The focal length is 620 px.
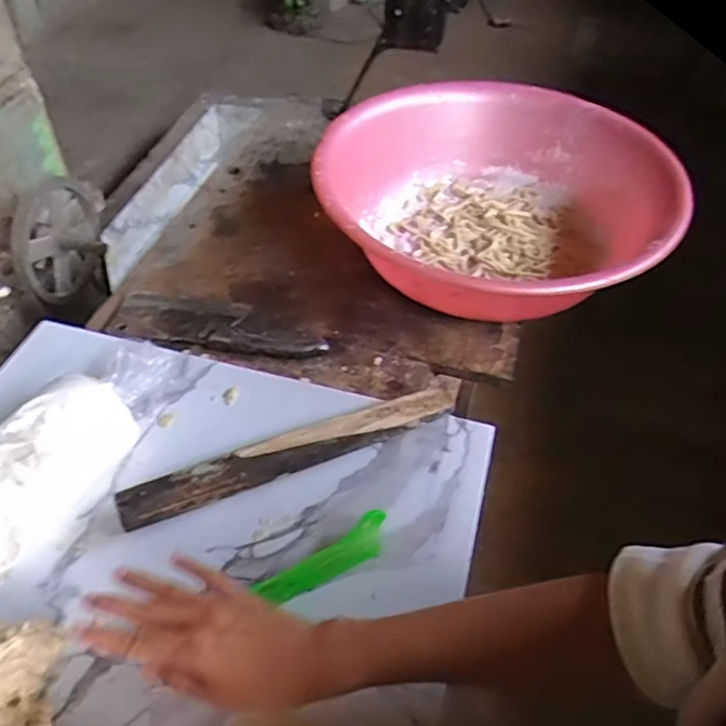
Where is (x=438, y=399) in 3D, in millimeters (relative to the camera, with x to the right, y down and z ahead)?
(71, 34, 587)

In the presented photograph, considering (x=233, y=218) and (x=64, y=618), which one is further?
(x=233, y=218)

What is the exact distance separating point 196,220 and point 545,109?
48.0 centimetres

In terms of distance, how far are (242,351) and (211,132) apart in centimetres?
193.1

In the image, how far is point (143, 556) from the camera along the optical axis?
0.502 meters

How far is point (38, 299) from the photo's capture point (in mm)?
958

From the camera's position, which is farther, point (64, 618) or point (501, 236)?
point (501, 236)

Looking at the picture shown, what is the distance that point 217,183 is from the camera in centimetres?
87.2

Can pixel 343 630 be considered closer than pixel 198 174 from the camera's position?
Yes

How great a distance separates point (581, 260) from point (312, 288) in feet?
1.108

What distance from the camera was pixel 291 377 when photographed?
0.643 m

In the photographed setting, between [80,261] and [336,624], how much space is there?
936mm

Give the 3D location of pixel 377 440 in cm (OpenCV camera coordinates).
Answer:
(1.3, 7.0, 56.6)

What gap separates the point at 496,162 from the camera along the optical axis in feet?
2.857

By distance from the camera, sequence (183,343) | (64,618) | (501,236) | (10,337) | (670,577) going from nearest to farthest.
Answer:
(670,577) < (64,618) < (183,343) < (501,236) < (10,337)

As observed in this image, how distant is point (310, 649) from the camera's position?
1.262 ft

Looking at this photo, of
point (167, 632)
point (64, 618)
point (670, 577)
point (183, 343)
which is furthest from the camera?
point (183, 343)

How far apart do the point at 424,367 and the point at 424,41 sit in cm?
41.9

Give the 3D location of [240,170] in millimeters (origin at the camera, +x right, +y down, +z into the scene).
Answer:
(-176, -278, 895)

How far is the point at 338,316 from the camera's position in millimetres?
699

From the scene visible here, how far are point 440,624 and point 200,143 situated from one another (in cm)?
222.2

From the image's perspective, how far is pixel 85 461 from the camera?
1.798 ft

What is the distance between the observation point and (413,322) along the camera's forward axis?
70.1cm
